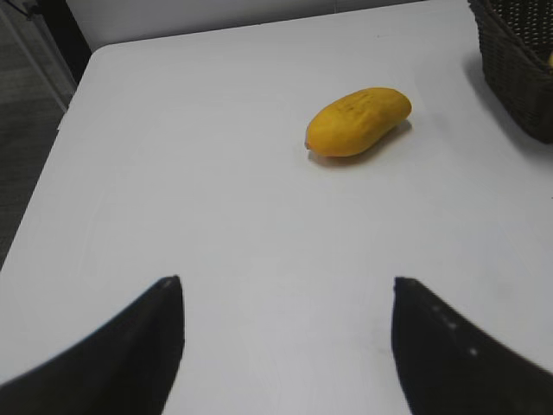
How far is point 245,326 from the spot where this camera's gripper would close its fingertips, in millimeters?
238

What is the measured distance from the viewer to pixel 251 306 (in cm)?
35.5

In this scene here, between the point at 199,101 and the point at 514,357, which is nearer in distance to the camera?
the point at 514,357

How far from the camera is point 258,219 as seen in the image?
1.356ft

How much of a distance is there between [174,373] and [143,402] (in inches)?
0.85

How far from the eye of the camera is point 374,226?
0.397m

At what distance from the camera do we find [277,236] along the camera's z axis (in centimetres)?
39.8

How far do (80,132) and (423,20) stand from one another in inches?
19.42

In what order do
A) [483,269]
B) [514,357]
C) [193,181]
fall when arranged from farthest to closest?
[193,181] → [483,269] → [514,357]

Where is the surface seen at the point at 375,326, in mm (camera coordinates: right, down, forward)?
(76, 104, 337)

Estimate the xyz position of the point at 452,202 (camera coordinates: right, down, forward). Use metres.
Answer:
(0.164, 0.007, 0.404)

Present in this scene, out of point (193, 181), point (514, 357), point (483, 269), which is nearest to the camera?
point (514, 357)

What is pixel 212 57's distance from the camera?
1.957 ft

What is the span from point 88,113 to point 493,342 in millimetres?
544

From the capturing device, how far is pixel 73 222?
42.3 centimetres

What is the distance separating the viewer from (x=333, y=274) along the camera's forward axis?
0.368 metres

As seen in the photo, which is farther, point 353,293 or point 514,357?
point 353,293

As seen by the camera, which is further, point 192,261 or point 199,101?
point 199,101

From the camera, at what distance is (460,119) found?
0.476m

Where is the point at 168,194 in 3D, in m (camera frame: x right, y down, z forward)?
(-0.115, -0.001, 0.440)

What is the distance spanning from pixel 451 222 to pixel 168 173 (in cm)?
29.0

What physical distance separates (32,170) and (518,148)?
1.516 metres

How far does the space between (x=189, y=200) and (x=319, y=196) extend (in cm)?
13.2

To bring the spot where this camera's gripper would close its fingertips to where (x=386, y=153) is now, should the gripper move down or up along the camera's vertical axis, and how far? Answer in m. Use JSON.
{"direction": "up", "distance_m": 0.077}

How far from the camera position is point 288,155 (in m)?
0.466

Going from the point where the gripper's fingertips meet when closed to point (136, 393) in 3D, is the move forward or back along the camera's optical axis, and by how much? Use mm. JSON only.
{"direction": "back", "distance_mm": 32}

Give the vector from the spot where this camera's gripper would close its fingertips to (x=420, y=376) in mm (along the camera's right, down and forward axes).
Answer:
(30, 9, -22)
